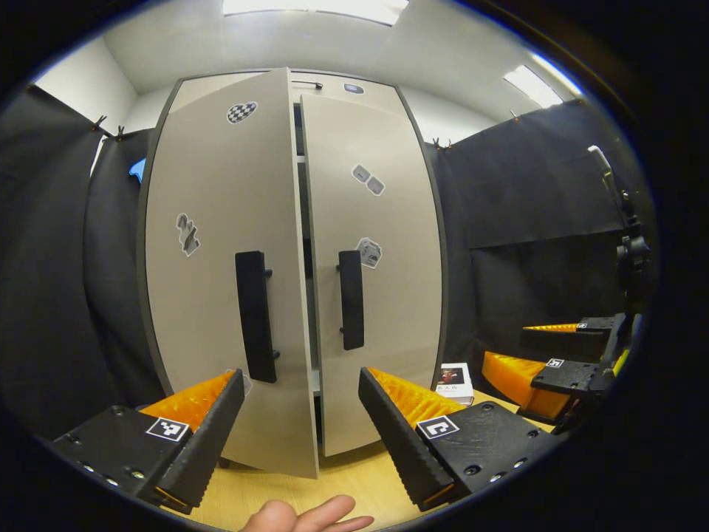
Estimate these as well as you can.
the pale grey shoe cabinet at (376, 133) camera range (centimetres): 32
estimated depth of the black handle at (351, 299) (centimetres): 27
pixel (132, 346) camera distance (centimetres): 50
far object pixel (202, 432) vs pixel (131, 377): pixel (131, 377)
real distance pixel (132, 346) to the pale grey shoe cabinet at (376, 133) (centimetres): 100
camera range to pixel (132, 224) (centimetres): 54
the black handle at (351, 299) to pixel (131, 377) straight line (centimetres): 93
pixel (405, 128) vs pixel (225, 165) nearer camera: pixel (225, 165)
